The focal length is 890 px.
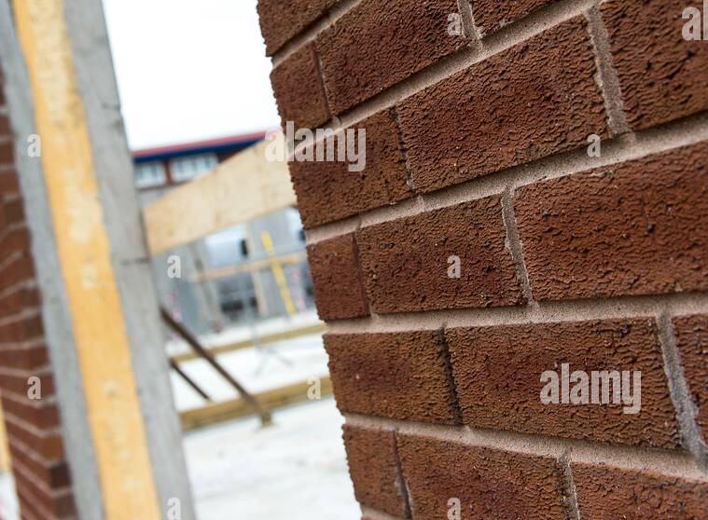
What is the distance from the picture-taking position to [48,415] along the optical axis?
120 inches

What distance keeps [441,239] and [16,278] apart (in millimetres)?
2450

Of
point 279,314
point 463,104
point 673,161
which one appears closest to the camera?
point 673,161

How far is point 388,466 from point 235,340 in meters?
13.7

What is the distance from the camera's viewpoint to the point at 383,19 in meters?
0.97

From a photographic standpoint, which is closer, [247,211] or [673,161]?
[673,161]

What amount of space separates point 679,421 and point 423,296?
1.09ft

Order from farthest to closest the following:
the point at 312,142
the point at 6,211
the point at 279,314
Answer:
the point at 279,314 > the point at 6,211 > the point at 312,142

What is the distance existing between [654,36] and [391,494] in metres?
0.69

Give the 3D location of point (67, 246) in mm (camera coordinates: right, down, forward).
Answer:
(-970, -46, 2968)

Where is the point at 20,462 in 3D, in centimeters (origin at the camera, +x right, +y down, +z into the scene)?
(-143, 87, 382)

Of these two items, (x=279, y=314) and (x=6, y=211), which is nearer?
(x=6, y=211)

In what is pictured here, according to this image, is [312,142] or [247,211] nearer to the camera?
[312,142]

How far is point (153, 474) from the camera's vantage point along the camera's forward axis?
3.04 metres

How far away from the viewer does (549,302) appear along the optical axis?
86cm

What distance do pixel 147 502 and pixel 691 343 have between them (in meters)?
2.62

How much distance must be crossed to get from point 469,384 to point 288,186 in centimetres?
112

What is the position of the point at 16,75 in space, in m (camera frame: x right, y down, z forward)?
(-1.17, -0.63, 2.97)

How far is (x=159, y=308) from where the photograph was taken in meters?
3.13

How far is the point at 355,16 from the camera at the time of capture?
3.35 ft

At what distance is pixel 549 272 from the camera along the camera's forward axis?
845 millimetres

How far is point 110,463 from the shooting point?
303 cm

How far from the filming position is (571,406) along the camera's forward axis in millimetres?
856
